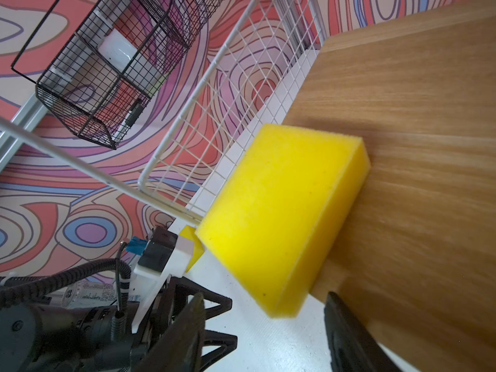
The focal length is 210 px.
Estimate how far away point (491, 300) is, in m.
0.07
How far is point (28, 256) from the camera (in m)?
0.52
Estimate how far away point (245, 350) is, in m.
0.36
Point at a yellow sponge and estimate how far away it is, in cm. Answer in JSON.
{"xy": [272, 222], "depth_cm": 10.3}
